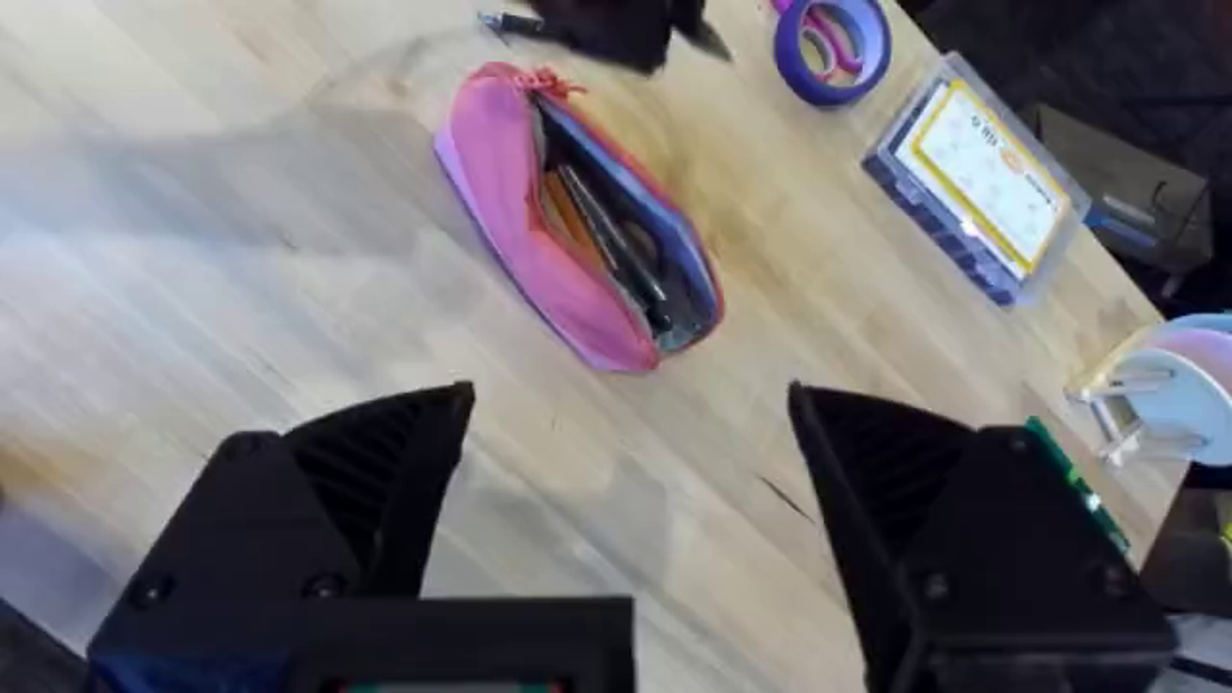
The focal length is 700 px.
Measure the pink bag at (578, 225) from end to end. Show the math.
Actual span ≈ 22.3 cm
Opposite edges: (461, 88), (682, 347)
Apparent span = √((682 - 461)² + (347 - 88)²) = 340 px
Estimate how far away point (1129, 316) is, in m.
0.693
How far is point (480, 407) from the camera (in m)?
0.473
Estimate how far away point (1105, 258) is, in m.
0.692
